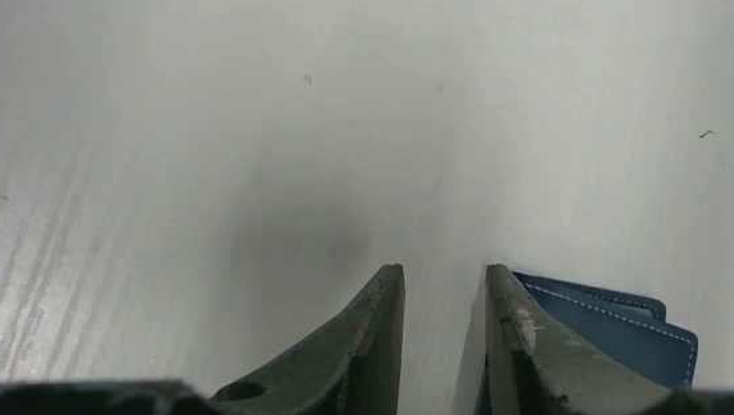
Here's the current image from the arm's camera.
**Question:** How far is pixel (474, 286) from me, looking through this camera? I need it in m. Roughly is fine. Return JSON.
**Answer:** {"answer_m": 0.19}

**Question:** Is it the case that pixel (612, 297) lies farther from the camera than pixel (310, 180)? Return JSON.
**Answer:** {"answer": true}

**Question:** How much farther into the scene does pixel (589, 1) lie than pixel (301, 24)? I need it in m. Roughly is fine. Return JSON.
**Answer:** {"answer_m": 0.03}

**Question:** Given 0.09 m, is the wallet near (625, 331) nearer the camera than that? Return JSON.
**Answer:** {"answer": false}

